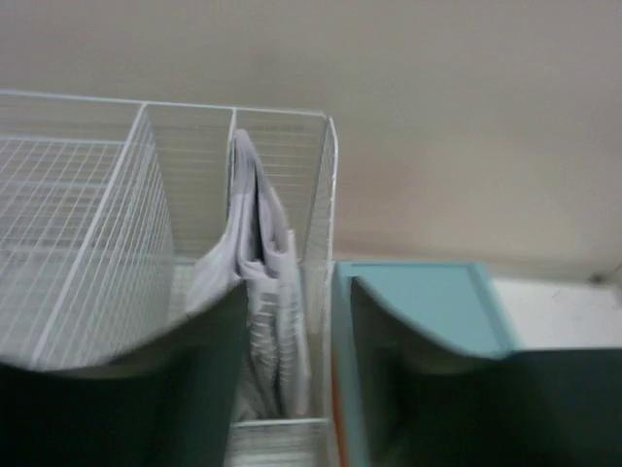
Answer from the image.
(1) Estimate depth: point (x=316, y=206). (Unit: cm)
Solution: 45.4
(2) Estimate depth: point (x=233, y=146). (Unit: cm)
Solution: 32.4
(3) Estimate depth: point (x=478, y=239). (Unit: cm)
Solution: 58.2
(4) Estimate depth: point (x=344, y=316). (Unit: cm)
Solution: 36.1
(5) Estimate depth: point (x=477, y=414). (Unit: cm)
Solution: 3.5
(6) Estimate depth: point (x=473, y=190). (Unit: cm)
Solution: 50.6
